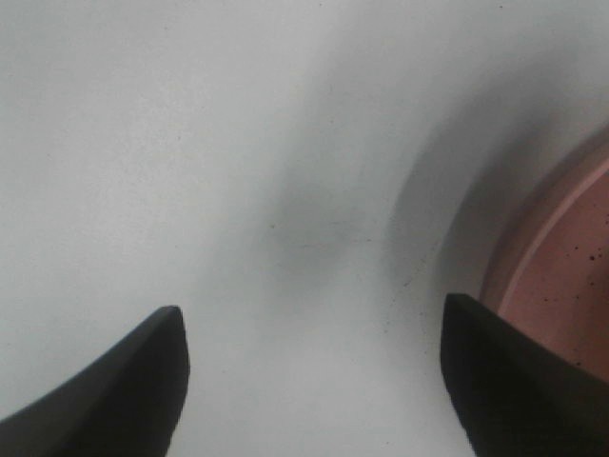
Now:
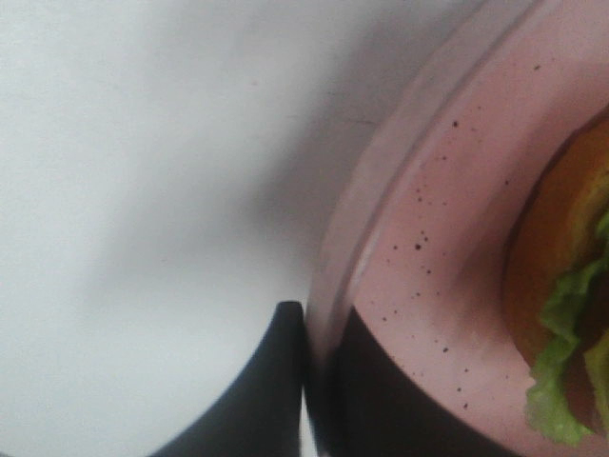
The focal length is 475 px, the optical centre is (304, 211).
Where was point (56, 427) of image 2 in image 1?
out of view
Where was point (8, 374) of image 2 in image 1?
out of view
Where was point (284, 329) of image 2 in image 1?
on the gripper
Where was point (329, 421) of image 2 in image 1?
on the gripper
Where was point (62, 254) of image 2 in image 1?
hidden
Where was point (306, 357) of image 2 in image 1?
on the gripper
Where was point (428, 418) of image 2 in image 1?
on the gripper
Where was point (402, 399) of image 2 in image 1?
on the gripper
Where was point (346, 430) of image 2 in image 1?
on the gripper
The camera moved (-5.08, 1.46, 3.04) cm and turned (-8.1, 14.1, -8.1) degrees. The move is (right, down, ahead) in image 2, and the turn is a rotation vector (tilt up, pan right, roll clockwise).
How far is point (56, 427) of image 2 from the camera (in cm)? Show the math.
Match in image 1: out of view, so can't triangulate
Depth ≈ 19.5 cm
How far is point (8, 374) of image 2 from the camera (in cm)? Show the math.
Match in image 1: out of view, so can't triangulate
Depth ≈ 18.0 cm
